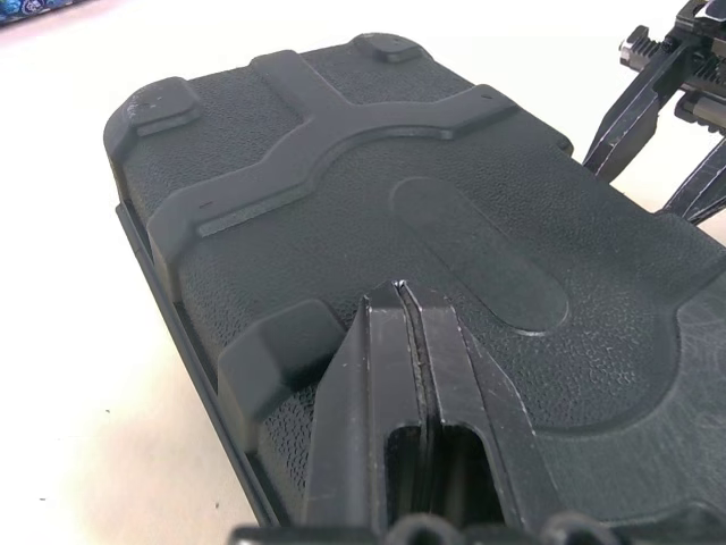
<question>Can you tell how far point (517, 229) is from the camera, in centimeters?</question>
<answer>About 13.3cm</answer>
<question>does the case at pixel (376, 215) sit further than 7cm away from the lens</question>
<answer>Yes</answer>
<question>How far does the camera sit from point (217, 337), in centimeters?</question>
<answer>About 11.1cm</answer>
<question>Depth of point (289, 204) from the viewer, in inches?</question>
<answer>About 5.2in</answer>
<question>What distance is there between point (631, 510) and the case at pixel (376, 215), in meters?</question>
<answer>About 0.092m</answer>
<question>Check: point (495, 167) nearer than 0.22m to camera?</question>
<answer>Yes</answer>
